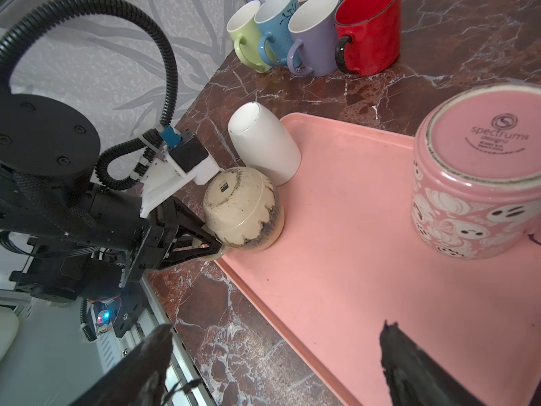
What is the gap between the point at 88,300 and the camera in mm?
440

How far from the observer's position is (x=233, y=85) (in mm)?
581

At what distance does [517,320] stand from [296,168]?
0.27 m

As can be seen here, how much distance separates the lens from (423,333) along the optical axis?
0.670 ft

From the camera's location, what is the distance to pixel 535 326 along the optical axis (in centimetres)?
17.4

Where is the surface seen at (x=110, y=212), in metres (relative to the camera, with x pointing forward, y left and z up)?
(0.219, 0.152, -0.008)

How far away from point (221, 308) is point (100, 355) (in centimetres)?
25.7

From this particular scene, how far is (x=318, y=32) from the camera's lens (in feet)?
1.19

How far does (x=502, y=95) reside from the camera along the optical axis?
14.7 cm

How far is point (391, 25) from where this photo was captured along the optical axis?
0.31 metres

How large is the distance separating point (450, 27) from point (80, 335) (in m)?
0.80

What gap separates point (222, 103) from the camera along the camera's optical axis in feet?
1.87

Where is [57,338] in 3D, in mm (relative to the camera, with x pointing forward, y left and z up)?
(475, 439, -261)

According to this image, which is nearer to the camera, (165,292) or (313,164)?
(313,164)

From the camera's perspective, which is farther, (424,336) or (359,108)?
(359,108)

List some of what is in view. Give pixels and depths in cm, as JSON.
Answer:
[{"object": "beige mug", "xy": [242, 206], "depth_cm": 27.0}, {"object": "white mug", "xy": [263, 148], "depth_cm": 31.0}, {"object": "pink patterned mug", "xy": [484, 197], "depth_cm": 13.2}, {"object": "pink tray", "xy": [326, 281], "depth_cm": 26.5}]

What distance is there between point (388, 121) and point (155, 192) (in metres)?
0.31

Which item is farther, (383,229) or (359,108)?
(359,108)
